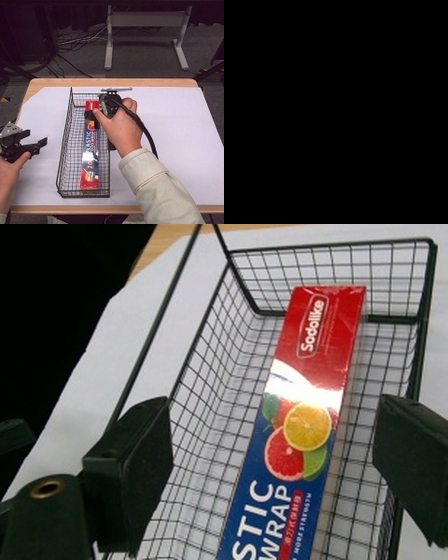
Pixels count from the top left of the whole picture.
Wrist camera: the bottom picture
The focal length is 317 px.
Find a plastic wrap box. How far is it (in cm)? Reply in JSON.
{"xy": [303, 438], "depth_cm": 18.7}
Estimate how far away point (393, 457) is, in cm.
8.7
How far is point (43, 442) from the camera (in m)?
0.346
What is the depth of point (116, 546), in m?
0.067
